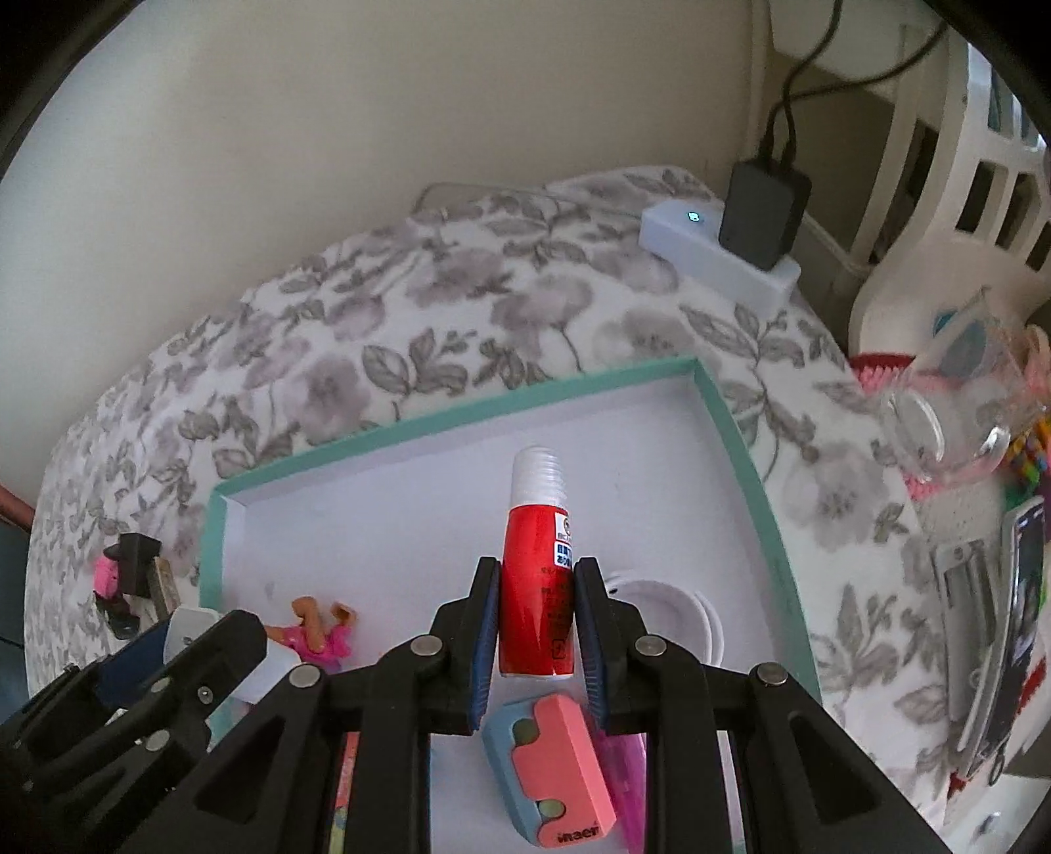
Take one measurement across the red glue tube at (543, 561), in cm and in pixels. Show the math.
True size ~ 2.1 cm
Edges: (502, 561), (571, 561)
Size in pixels = 571 - 502 = 69 px
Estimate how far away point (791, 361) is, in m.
0.209
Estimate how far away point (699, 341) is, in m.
0.222
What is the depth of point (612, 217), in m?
0.287
